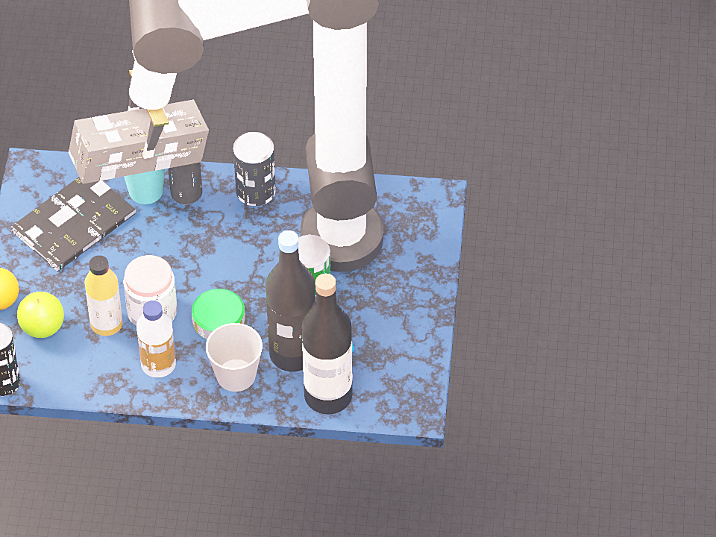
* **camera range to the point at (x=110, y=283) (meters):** 4.44
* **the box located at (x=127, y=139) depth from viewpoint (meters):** 4.33
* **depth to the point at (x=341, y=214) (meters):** 4.50
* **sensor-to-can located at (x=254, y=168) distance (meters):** 4.60
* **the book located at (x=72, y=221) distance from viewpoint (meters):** 4.65
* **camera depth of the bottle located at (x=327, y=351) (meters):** 4.30
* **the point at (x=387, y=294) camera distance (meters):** 4.58
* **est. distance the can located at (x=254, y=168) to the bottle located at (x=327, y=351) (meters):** 0.43
